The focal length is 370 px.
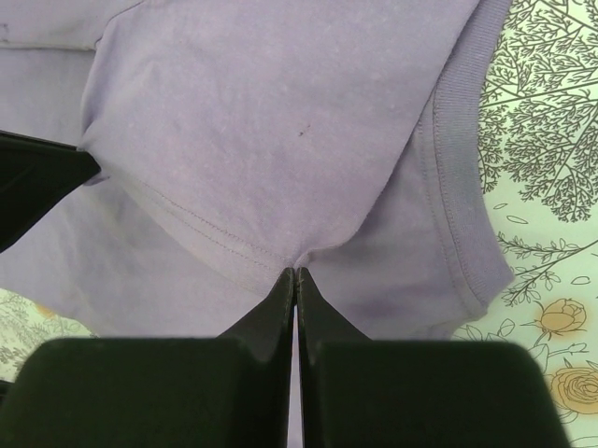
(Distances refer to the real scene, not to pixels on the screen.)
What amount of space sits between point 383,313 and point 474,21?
0.148 metres

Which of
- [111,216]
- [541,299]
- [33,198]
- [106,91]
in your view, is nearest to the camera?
[541,299]

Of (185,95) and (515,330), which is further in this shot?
(185,95)

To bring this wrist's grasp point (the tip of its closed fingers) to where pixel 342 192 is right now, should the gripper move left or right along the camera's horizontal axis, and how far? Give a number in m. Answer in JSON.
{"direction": "right", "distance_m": 0.024}

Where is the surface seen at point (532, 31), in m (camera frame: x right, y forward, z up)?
(0.096, 0.150, 0.081)

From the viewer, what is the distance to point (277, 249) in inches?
7.92

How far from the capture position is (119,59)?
0.222 meters

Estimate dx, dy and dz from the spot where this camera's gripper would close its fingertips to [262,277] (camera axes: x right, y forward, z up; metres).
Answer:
(-0.020, 0.058, -0.009)

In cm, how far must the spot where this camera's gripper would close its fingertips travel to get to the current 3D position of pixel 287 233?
5.3

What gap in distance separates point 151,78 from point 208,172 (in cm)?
6.7

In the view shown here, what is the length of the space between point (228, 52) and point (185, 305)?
18.0cm

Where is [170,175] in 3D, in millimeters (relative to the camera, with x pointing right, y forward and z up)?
(-75, 214, 31)

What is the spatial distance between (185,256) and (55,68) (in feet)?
0.567

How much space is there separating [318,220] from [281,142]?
4.6 centimetres

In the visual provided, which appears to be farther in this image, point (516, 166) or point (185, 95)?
point (185, 95)

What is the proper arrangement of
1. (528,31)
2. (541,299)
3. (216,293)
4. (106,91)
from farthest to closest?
(216,293), (106,91), (541,299), (528,31)

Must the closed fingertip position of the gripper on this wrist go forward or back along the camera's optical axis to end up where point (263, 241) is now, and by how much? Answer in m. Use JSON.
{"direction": "forward", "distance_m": 0.054}

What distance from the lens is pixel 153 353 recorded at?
0.109ft

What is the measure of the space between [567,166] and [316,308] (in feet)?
0.440

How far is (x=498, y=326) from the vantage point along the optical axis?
0.612 feet

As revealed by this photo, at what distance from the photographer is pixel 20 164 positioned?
0.616ft

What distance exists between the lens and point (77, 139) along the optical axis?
0.930ft

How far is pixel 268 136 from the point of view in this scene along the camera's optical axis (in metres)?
0.199

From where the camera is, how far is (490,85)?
0.528 feet

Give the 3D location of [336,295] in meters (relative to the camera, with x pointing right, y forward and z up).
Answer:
(0.022, 0.217, -0.040)

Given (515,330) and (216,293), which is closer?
(515,330)

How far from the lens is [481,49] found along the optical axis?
15.8 centimetres
